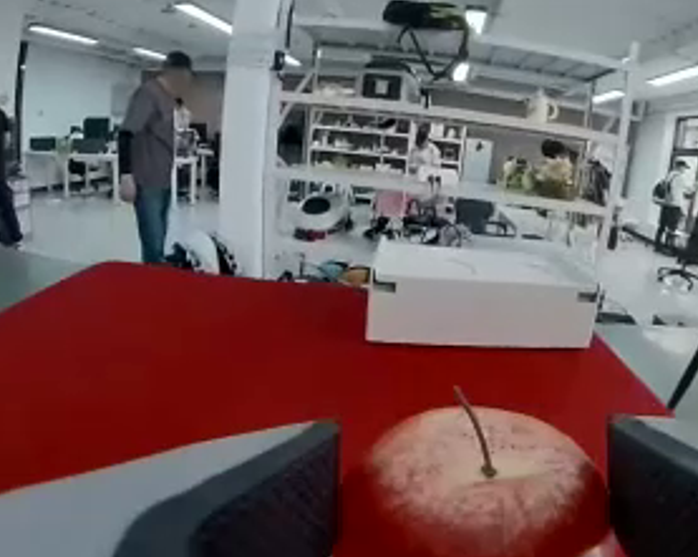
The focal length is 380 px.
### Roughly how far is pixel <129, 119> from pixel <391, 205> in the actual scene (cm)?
295.2 centimeters.

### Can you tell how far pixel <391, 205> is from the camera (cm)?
451.7 centimeters.

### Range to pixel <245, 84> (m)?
1.956 meters.

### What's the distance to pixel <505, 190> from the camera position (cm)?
202.9 centimeters.

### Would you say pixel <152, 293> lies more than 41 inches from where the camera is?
Nope.

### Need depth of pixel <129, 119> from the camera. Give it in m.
2.261 meters.

